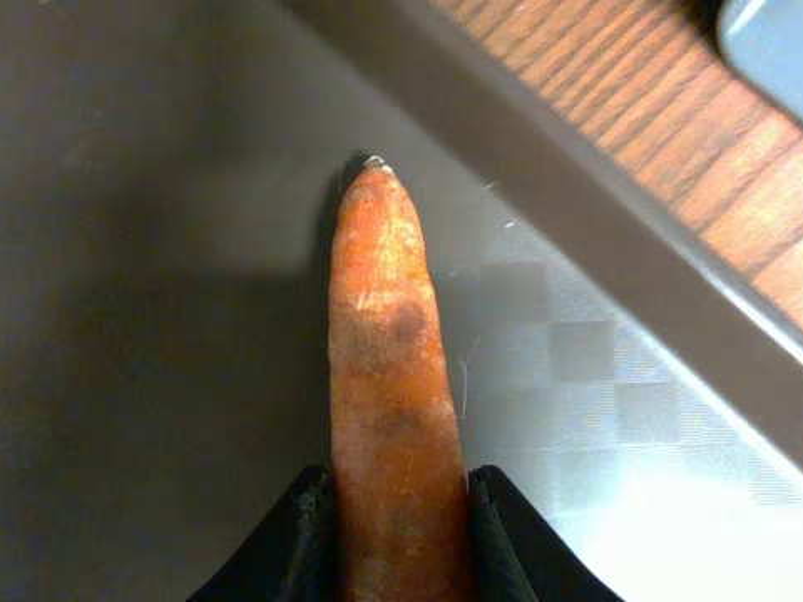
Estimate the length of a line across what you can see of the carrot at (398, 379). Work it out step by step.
True size ~ 2.0 cm
Edges: (331, 383), (446, 377)
Apparent size = sqrt((446 - 331)**2 + (383 - 377)**2) = 115 px
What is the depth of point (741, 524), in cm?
10.6
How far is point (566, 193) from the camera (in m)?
0.103
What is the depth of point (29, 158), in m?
0.114
